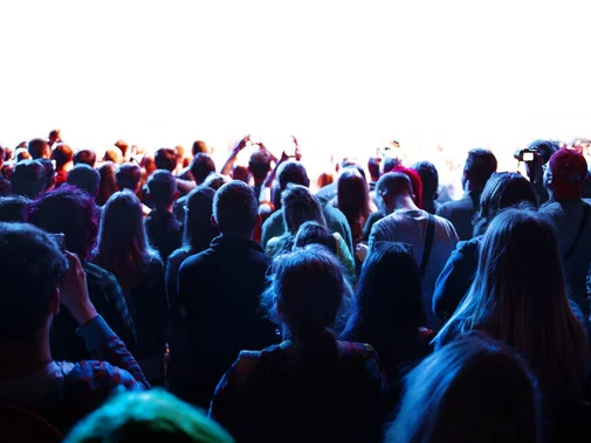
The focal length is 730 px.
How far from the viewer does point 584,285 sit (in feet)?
13.3

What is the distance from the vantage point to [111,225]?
343cm

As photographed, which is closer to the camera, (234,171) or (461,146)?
(234,171)

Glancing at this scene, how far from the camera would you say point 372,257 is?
9.01ft

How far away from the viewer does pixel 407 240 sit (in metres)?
3.92

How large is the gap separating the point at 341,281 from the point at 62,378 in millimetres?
876

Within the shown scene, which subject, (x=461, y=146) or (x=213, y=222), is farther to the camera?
(x=461, y=146)

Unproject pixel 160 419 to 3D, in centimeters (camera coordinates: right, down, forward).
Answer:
(-17, 26, 96)

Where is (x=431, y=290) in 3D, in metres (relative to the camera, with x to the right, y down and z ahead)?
(0.74, 0.38, 4.02)

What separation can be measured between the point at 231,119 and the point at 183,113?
1212 millimetres

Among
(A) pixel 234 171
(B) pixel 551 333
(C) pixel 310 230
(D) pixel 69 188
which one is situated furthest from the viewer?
(A) pixel 234 171

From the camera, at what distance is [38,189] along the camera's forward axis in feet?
16.0

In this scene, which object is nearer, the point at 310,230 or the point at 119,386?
the point at 119,386

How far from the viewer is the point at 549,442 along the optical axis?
226 cm

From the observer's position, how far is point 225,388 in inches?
83.8

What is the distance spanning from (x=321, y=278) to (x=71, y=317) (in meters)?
0.96

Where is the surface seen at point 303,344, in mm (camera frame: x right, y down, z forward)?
(24, 357, 2139)

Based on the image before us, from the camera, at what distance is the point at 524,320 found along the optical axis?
236 centimetres

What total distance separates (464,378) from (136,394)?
57 cm

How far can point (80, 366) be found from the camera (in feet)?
6.03

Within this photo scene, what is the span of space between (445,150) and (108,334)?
14339mm

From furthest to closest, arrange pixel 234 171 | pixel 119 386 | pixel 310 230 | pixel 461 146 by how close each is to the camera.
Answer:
1. pixel 461 146
2. pixel 234 171
3. pixel 310 230
4. pixel 119 386

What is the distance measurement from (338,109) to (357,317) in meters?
16.9
